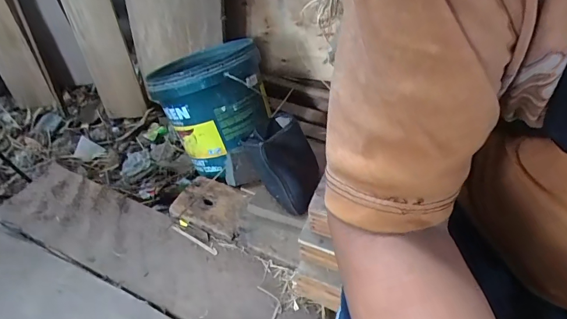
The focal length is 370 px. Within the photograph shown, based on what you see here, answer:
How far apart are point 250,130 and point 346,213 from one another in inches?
29.93

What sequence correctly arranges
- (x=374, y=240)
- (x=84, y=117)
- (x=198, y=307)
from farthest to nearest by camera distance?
(x=84, y=117)
(x=198, y=307)
(x=374, y=240)

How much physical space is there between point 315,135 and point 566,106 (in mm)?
886

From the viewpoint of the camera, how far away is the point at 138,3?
102.7 cm

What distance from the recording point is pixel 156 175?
1.188 m

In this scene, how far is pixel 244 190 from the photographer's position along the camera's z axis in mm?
957

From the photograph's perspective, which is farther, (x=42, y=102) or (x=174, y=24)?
(x=42, y=102)

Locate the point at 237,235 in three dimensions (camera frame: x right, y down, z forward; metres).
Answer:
(-0.108, 0.181, 0.884)

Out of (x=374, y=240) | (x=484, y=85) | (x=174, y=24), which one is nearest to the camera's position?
(x=484, y=85)

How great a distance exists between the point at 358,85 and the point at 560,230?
18.3cm

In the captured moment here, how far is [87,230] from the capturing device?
915mm

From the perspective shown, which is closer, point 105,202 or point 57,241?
point 57,241

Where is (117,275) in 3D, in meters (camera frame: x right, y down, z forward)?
(-0.361, 0.252, 0.813)

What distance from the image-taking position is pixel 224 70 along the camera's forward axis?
2.863 ft

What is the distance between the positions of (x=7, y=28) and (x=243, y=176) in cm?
101.1

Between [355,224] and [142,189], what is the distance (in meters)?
1.065

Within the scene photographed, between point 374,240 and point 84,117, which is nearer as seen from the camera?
point 374,240

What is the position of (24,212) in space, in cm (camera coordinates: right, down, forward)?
(-66.1, 13.4, 95.0)

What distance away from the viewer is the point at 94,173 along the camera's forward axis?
1.240 m

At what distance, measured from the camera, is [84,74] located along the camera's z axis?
4.654 feet

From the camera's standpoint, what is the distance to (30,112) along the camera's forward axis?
1.448 m

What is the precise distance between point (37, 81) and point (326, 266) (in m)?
1.354

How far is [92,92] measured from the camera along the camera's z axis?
150.0 centimetres
